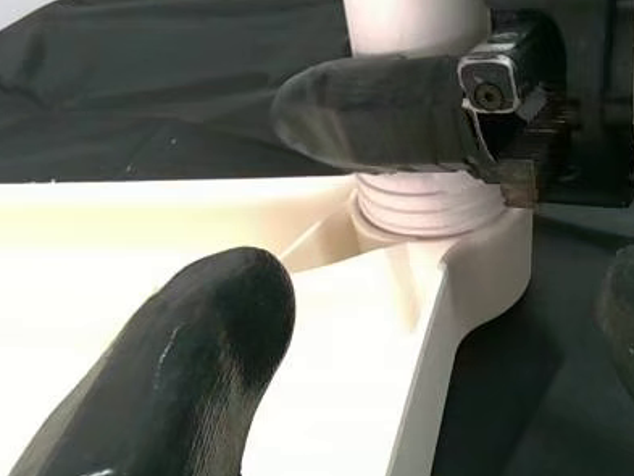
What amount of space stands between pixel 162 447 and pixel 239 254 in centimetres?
4.1

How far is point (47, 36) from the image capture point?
528mm

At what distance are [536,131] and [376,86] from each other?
38 millimetres

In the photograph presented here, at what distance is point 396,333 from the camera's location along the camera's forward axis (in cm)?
17.7

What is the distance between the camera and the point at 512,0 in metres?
0.127

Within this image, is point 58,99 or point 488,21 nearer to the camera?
point 488,21

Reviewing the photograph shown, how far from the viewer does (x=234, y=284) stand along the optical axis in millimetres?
86

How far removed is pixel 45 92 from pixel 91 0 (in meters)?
0.158

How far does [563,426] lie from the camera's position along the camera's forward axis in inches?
7.12

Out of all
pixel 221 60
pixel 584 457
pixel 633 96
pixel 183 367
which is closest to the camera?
pixel 183 367

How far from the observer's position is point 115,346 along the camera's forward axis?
0.245 ft

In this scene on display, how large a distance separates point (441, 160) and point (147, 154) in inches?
9.93

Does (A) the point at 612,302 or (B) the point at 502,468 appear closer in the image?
(A) the point at 612,302

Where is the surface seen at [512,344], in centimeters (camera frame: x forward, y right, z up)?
(20.8, 6.4, -3.5)

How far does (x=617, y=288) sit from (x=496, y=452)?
104 mm

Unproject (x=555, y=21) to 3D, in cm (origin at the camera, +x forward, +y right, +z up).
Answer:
(12.2, 4.6, 4.2)

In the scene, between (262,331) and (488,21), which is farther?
(488,21)

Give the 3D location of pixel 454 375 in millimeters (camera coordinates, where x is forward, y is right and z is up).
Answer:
(205, 44, -43)

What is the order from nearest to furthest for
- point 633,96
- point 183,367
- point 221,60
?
point 183,367, point 633,96, point 221,60

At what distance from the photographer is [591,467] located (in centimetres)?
17.0

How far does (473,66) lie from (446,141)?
0.024 metres

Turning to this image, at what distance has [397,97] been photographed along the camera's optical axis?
144 millimetres

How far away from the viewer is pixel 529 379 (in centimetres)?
19.7
